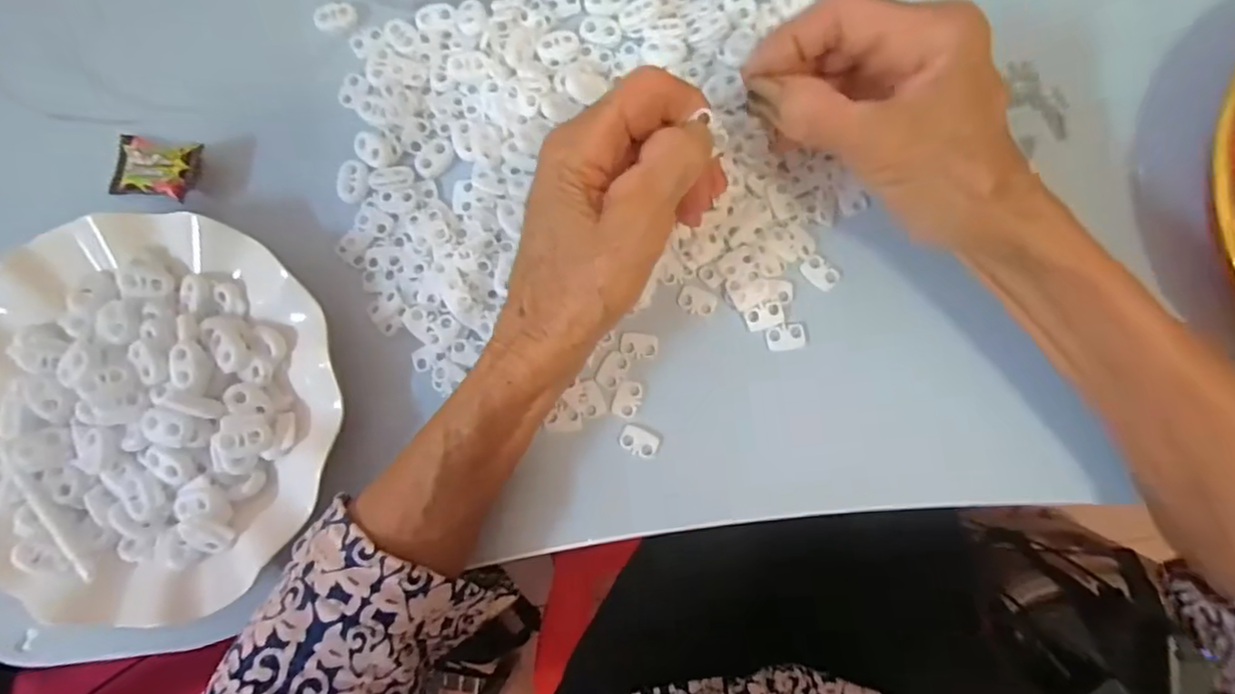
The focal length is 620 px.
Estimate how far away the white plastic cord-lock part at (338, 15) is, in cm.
32.3
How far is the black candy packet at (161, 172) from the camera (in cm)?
31.1
